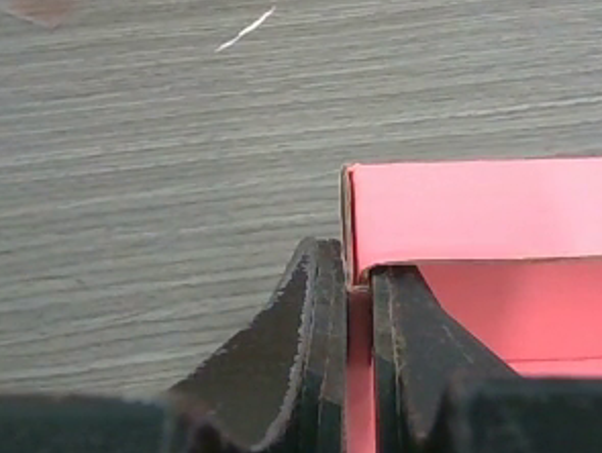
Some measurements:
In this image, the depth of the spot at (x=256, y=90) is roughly 0.256 meters.
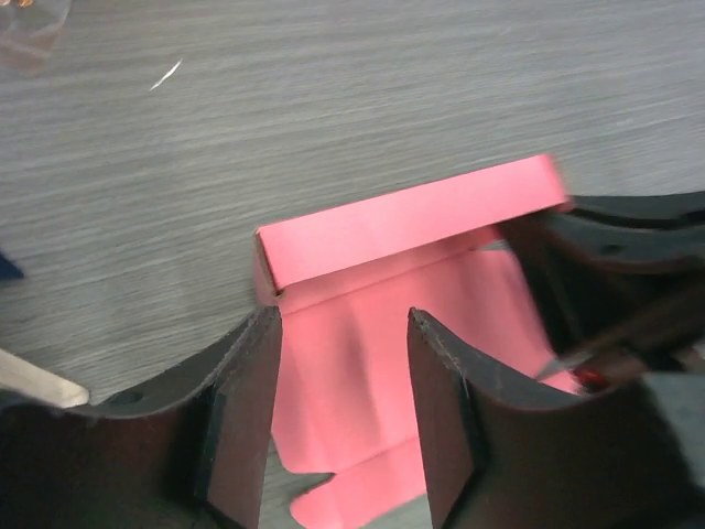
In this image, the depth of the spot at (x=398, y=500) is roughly 0.205 meters.
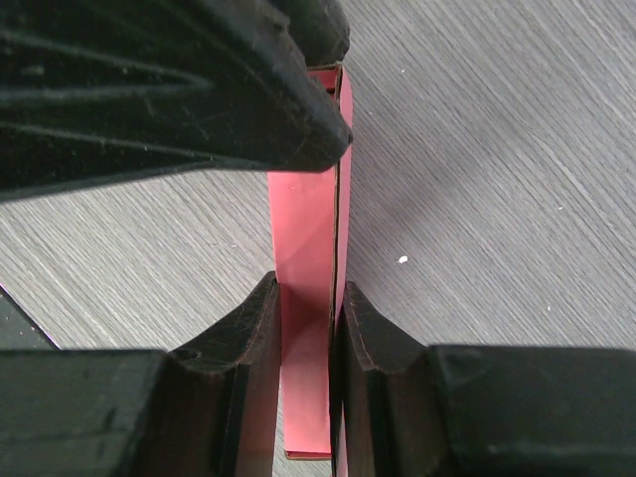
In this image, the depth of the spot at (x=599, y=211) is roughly 0.196 meters.
